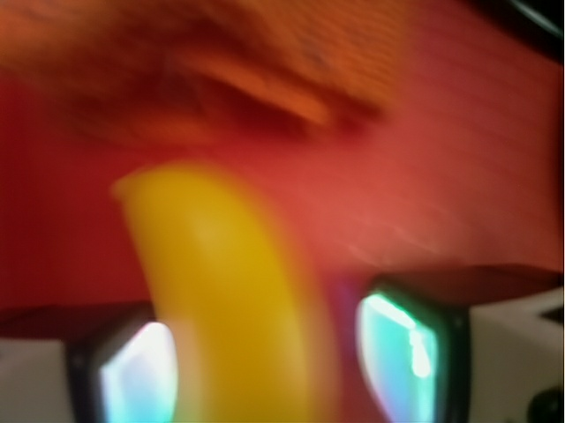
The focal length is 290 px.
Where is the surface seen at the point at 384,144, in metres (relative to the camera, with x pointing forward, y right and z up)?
(0.071, 0.028, 0.018)

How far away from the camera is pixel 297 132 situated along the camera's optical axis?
0.07m

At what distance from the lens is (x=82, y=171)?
0.238ft

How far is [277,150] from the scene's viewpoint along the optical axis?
2.83 inches

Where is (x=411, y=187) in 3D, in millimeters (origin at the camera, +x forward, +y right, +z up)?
(70, 35, 7)

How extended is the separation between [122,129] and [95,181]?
1.5 centimetres

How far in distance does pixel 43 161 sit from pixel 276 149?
2.41 inches

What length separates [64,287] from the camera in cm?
6.9

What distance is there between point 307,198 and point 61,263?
0.06 m

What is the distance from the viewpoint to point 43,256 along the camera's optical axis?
2.76 inches

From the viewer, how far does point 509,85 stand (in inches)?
2.79

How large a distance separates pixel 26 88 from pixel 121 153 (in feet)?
0.12

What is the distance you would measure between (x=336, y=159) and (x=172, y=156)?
41mm

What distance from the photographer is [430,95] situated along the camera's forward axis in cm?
7.1

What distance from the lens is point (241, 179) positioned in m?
0.07

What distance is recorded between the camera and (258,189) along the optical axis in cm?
7.1

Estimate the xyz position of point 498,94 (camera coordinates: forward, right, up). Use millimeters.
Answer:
(71, 60, 32)
